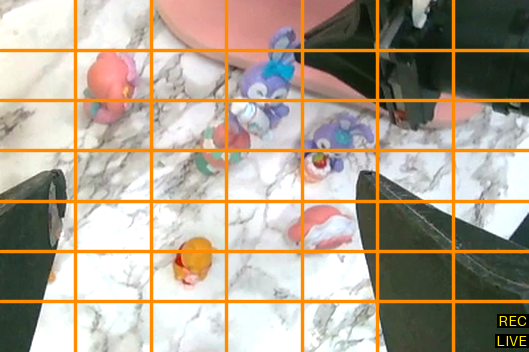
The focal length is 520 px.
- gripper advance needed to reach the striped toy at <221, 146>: 17.1 centimeters.
